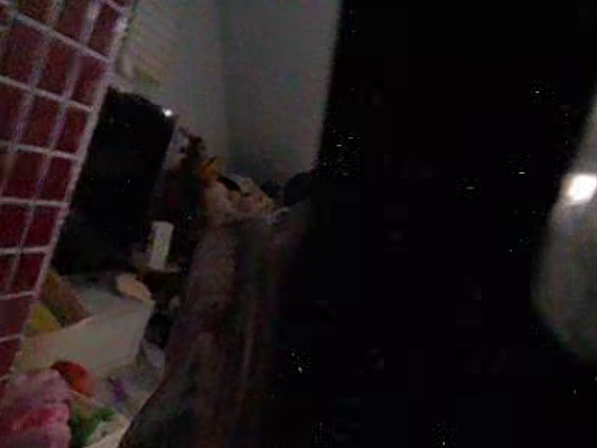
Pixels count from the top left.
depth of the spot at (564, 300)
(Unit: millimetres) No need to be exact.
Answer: 62 mm
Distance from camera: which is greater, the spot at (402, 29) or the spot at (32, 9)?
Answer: the spot at (32, 9)
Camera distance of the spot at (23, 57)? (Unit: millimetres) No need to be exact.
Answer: 482 mm
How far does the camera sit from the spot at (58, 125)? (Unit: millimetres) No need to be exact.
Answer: 551 mm
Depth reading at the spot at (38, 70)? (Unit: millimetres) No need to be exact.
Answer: 504 mm
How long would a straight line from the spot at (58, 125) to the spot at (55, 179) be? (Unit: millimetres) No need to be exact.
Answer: 54 mm
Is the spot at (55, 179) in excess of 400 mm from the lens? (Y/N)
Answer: Y
